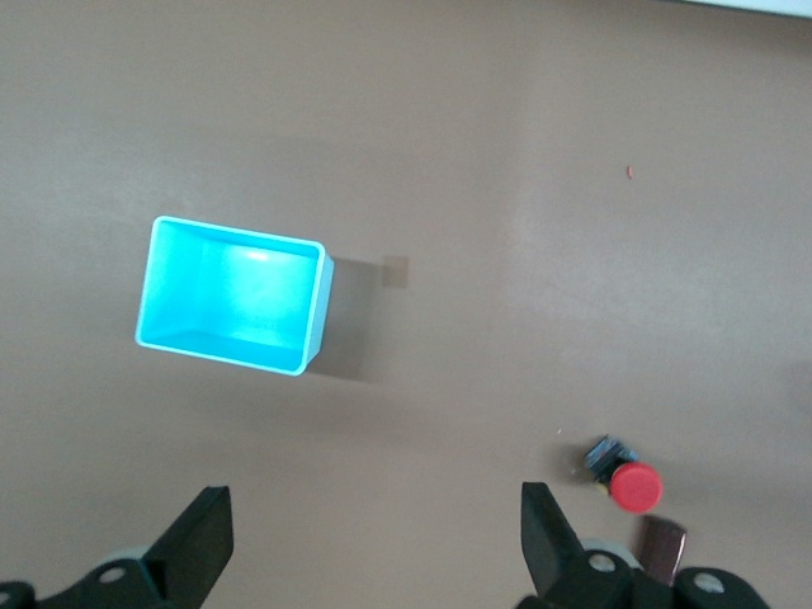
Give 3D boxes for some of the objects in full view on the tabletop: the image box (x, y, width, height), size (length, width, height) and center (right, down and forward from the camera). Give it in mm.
- bottle with red cap: [585, 435, 79, 79], [41, 39, 72], [182, 142, 413] mm
- blue plastic bin: [136, 217, 198, 159], [150, 112, 68], [-141, -7, 436] mm

